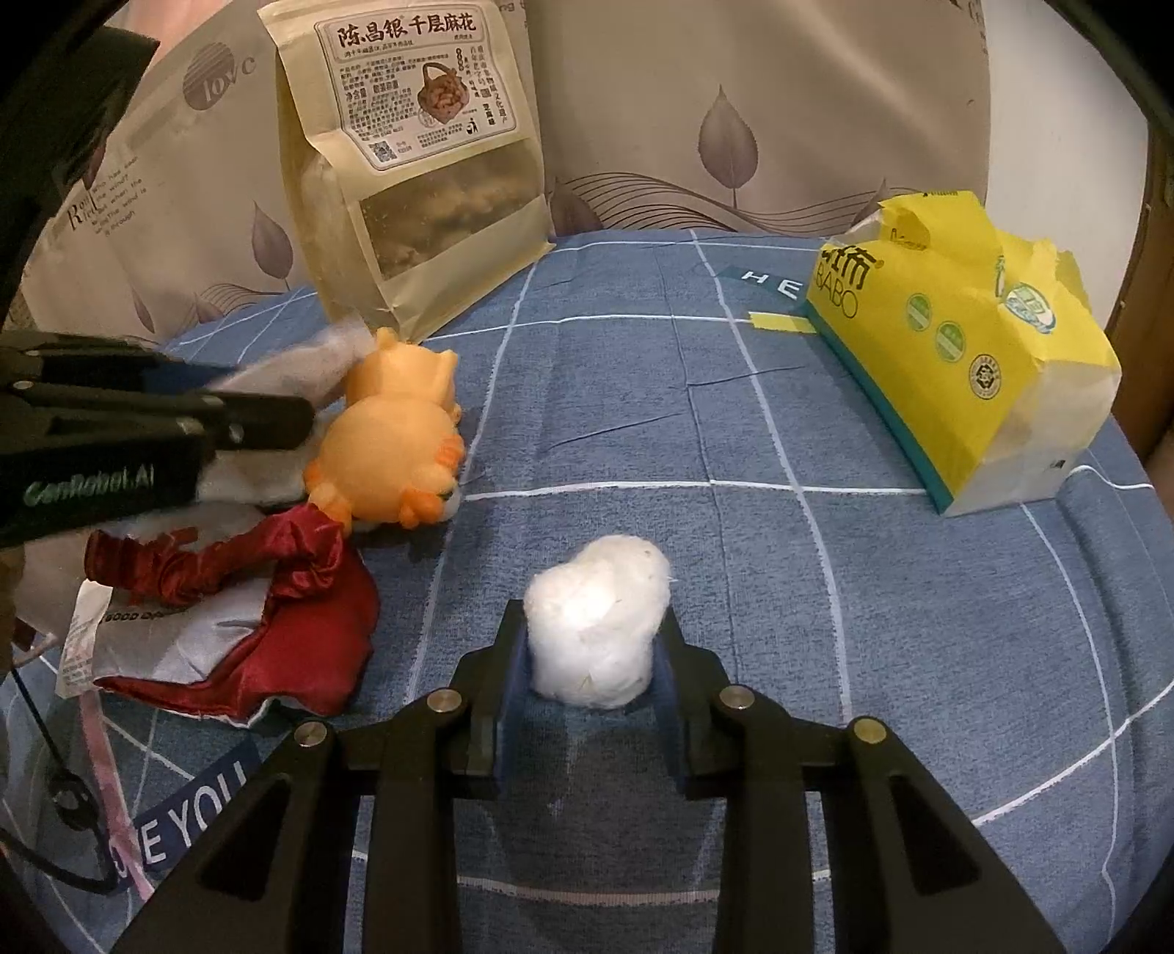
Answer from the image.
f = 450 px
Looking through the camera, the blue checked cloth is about 19.0 cm away.
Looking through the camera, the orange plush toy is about 12.9 cm away.
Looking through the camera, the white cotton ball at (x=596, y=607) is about 10.1 cm away.
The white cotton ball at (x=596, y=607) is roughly 3.2 cm across.
